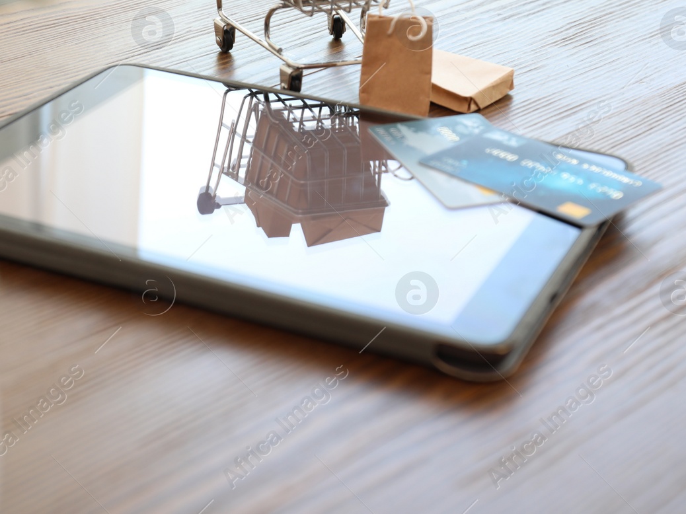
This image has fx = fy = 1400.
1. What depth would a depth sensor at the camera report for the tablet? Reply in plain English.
Looking through the camera, the tablet is about 53.3 centimeters away.
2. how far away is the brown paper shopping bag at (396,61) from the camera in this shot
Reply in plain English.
The estimated depth of the brown paper shopping bag at (396,61) from the camera is 64.0 centimeters.
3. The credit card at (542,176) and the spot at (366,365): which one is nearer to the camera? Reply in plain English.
Depth-wise, of the credit card at (542,176) and the spot at (366,365), the nearer is the spot at (366,365).
